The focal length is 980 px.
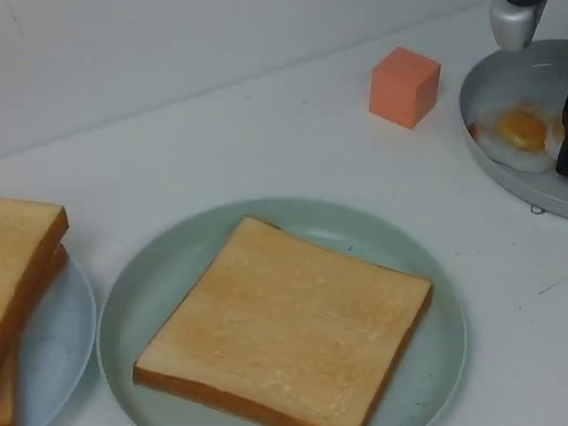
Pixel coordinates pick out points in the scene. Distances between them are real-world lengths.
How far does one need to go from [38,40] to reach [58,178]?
0.276 ft

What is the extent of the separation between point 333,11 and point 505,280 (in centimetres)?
24.8

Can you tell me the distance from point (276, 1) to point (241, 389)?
0.974 feet

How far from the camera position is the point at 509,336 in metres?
0.536

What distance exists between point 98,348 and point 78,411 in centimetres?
3.1

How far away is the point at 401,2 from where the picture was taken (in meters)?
0.736

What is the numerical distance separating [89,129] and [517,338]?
0.308 metres

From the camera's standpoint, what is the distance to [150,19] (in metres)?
0.628

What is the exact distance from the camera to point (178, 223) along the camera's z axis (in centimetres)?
56.2

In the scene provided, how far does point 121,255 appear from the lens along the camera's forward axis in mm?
577

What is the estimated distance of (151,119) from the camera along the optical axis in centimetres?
66.9

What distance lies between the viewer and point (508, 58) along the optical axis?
0.703 metres

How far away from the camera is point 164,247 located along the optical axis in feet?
1.833

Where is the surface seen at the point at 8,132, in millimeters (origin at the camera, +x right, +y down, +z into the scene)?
(-166, -49, 628)

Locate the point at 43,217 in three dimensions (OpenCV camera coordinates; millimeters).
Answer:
(-122, 2, 527)

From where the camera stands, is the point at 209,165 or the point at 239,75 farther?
the point at 239,75

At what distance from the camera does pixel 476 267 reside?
57.4cm

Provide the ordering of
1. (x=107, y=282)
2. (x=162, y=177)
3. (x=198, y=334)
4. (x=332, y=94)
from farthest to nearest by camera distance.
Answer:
(x=332, y=94)
(x=162, y=177)
(x=107, y=282)
(x=198, y=334)

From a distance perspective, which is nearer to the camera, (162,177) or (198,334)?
(198,334)

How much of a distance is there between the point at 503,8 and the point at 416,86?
0.391ft

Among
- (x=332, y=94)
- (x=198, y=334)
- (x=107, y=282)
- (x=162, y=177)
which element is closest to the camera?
(x=198, y=334)

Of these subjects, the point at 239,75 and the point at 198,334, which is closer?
the point at 198,334

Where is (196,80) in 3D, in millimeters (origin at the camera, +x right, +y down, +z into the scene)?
(-59, -90, 678)
